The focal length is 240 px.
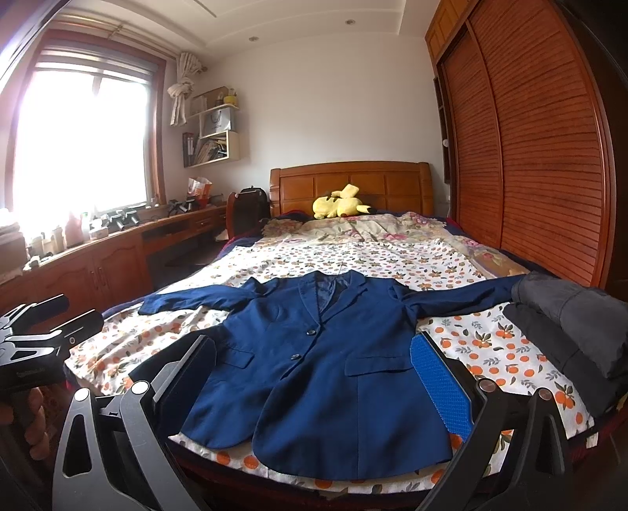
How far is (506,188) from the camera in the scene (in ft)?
2.824

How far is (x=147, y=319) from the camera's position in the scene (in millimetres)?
628

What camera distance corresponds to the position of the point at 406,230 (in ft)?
5.260

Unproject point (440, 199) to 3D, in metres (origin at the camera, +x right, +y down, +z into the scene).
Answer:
(1.209, -0.654, 2.024)

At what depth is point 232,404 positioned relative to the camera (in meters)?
0.310

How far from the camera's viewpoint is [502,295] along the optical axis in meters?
0.504

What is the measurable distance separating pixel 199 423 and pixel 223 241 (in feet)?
5.710

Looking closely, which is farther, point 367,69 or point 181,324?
point 367,69

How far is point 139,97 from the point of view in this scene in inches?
54.80

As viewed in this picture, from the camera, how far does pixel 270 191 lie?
2205 mm

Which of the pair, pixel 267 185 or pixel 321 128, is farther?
pixel 267 185

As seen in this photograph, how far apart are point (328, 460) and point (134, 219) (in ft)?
5.844

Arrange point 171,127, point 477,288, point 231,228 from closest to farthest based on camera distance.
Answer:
point 477,288 < point 231,228 < point 171,127

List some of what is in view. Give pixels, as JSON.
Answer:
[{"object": "dark folded garment", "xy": [569, 326]}]

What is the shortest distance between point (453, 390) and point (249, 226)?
1.890 m

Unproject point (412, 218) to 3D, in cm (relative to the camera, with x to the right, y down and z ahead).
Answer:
(76.4, -38.1, 174.5)

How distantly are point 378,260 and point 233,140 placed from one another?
1959mm

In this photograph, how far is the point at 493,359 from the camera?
34.8 cm
